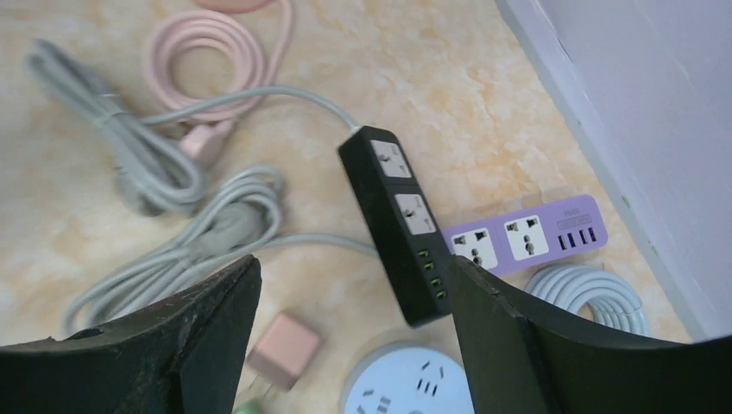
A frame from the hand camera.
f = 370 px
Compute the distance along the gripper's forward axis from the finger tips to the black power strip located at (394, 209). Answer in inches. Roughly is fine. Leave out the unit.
4
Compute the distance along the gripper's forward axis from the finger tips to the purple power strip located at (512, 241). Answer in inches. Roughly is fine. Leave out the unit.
4
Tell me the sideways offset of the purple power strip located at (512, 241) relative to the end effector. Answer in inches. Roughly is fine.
right 5
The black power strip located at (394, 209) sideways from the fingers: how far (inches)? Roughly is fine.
right 1
